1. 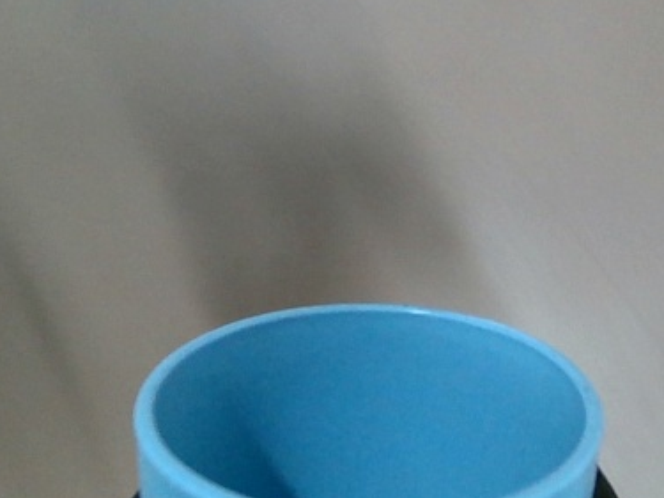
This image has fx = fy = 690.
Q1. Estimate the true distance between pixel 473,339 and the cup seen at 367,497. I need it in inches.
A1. 1.7 inches

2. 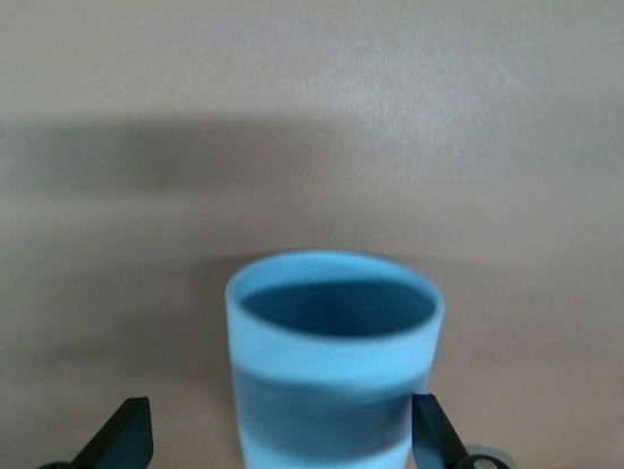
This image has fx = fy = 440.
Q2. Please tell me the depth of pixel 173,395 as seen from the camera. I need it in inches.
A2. 8.1 inches

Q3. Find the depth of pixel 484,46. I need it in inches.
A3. 6.9 inches

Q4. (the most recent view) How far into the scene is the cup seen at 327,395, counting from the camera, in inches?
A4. 5.5 inches

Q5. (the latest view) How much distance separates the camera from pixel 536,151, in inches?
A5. 7.1 inches

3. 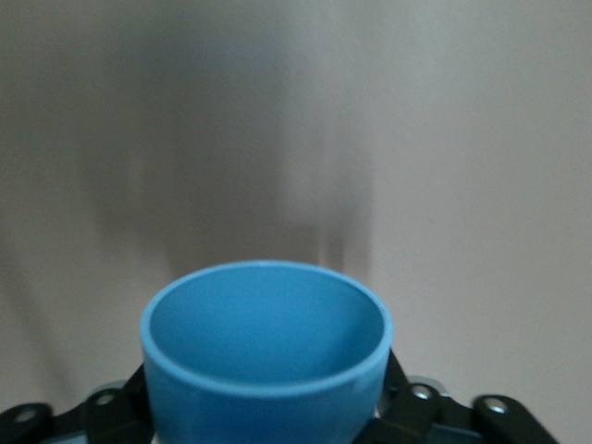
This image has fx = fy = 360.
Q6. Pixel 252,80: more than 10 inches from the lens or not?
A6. no

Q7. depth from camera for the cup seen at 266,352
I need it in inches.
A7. 6.0 inches

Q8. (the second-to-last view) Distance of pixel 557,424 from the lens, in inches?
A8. 8.1 inches

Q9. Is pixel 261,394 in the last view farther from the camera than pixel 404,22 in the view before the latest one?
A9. no

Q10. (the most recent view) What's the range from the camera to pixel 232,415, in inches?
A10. 3.4 inches

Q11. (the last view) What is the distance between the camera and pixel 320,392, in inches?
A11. 3.4 inches

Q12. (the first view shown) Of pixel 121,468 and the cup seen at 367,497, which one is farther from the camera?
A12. pixel 121,468

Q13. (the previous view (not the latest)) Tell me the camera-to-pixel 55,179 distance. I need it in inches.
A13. 7.2 inches

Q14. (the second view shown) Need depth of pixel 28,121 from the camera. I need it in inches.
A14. 7.0 inches

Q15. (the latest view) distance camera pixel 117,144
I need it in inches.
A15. 7.4 inches

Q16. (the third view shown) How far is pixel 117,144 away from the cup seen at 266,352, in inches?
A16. 5.2 inches

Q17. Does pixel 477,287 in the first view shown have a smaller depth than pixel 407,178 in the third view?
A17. no

